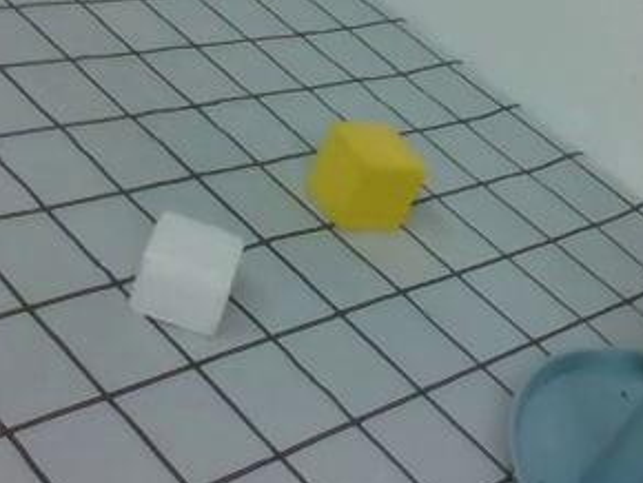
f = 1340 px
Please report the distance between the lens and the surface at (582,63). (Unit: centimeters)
64.9 cm or so.

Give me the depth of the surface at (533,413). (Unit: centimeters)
I'd estimate 47.4 cm.

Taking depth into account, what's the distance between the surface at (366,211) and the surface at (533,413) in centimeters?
Estimated: 10.8 cm.

